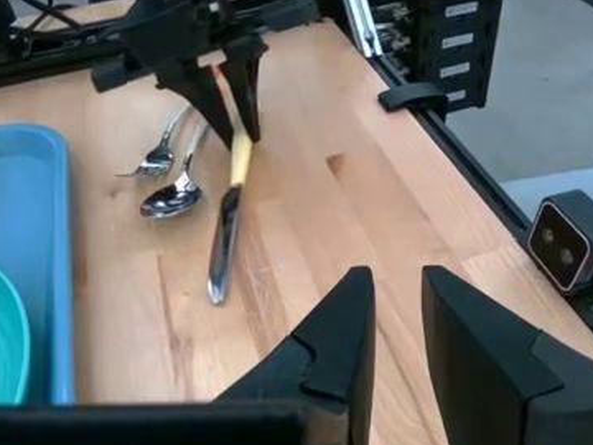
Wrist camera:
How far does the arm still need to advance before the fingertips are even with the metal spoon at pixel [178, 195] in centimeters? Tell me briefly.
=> 26.9 centimeters in the pointing direction.
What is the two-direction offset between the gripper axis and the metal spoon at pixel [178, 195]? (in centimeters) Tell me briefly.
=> Shift 13.1 centimeters to the left and 8.1 centimeters down.
